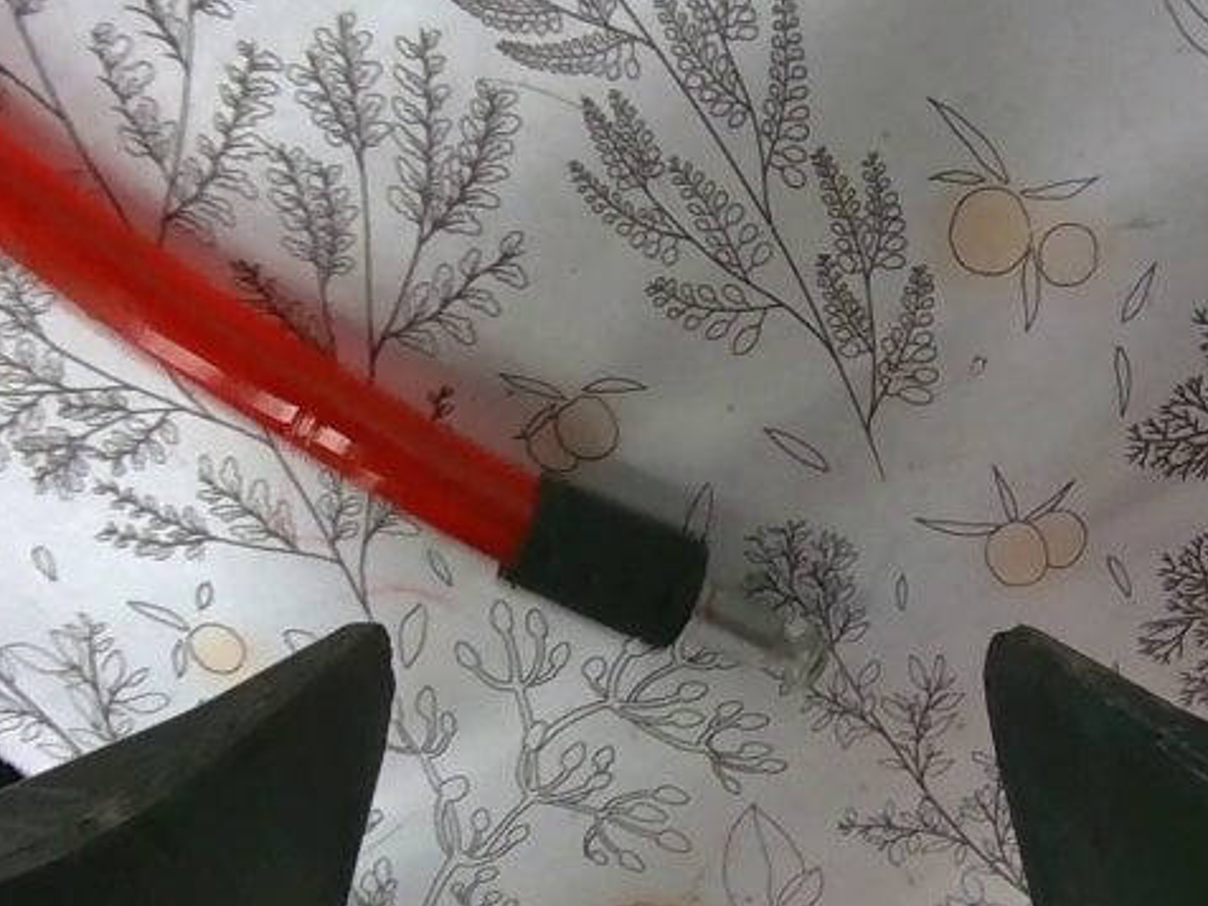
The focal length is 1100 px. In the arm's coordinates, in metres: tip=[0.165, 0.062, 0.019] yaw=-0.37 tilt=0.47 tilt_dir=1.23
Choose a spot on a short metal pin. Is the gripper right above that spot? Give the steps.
Short metal pin: at (749, 623)
Where the gripper would land: (689, 608)
Gap right in the picture ≈ 0.010 m
Gap up in the picture ≈ -0.006 m
Picture right, in the arm's axes = (cos(yaw), sin(yaw)) = (cos(-0.37), sin(-0.37)) = (0.932, -0.362)
Picture up, in the arm's axes = (-sin(yaw), cos(yaw)) = (0.362, 0.932)
Move = gap right * picture right + gap up * picture up = 0.010 * (0.932, -0.362) + (-0.006) * (0.362, 0.932) = (0.007, -0.009) m
Target = tip + move = (0.165, 0.062) + (0.007, -0.009) = (0.172, 0.053) m
Length of the move = sqrt(0.007^2 + (-0.009)^2) = 0.011 m
Lined up (within 0.02 m)? 0.011 < 0.02, so yes
